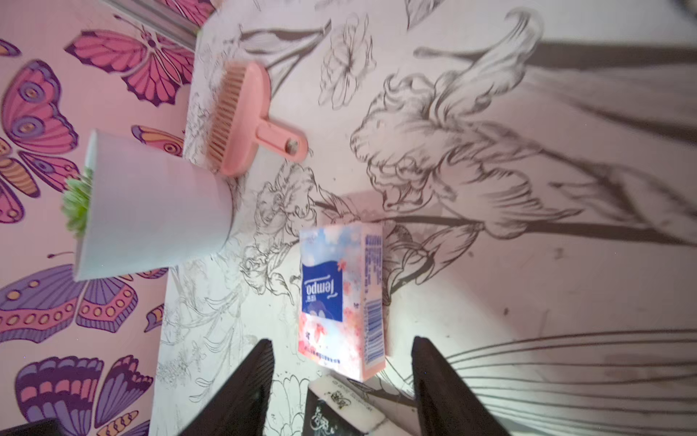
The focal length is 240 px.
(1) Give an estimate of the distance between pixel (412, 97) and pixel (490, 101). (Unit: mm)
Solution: 44
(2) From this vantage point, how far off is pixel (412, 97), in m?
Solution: 0.148
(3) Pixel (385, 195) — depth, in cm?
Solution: 15.4
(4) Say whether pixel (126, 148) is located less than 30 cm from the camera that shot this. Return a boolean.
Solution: true
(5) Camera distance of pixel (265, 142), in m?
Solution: 0.238
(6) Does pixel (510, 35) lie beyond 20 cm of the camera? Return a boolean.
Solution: false
